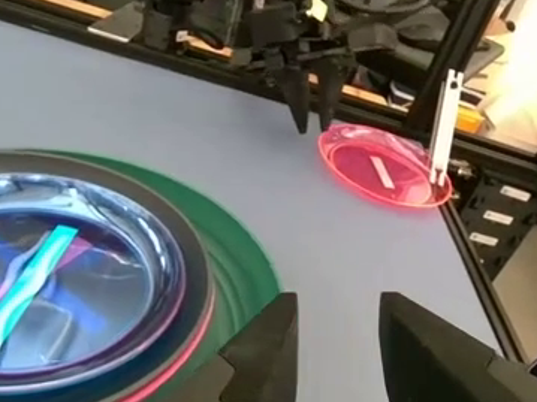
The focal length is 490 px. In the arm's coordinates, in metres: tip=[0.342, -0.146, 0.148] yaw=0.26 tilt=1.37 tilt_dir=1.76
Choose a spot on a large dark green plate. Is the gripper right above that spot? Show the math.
Large dark green plate: pixel (237, 259)
Where the gripper would land: below the picture
Gap right in the picture ≈ -0.007 m
Gap up in the picture ≈ 0.168 m
Picture right, in the arm's axes = (cos(yaw), sin(yaw)) = (cos(0.26), sin(0.26)) = (0.966, 0.257)
Picture up, in the arm's axes = (-sin(yaw), cos(yaw)) = (-0.257, 0.966)
Move = gap right × picture right + gap up × picture up = -0.007 × (0.966, 0.257) + 0.168 × (-0.257, 0.966) = (-0.050, 0.160) m
Goal = tip + move = (0.342, -0.146) + (-0.050, 0.160) = (0.292, 0.014) m
Distance to move = √((-0.050)² + 0.160²) = 0.168 m
Lined up (within 0.02 m)? 0.168 ≥ 0.02, so no
